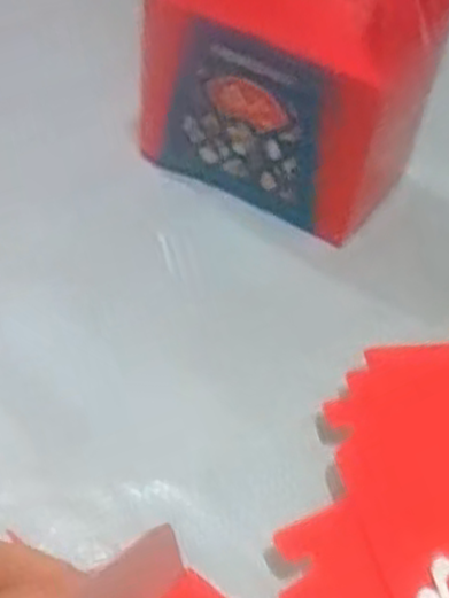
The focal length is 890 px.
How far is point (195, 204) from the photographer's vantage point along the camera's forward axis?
0.617m

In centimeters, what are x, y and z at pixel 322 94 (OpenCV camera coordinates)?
(5.6, -11.6, 54.5)

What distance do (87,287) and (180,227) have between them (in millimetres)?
80

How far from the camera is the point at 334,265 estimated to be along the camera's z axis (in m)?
0.603

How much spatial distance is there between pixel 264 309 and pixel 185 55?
16.1 cm

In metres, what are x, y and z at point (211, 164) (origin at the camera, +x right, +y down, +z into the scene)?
(-0.009, -0.088, 0.618)

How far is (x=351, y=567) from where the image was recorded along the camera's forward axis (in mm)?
418

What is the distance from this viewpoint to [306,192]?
592 mm

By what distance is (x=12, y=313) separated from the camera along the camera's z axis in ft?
1.767

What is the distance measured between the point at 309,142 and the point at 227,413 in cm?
17.6

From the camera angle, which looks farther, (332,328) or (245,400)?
(332,328)

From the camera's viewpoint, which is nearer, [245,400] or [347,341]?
[245,400]

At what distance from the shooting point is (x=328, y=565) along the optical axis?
1.371ft

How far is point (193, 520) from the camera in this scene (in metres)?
0.455

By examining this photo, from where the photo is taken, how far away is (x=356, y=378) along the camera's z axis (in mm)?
498

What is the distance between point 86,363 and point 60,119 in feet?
0.740

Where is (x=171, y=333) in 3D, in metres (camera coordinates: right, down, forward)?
(-0.033, 0.021, 0.549)

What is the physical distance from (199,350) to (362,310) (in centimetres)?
11.9

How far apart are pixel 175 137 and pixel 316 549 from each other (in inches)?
12.11

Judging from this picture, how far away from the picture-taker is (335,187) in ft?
1.918
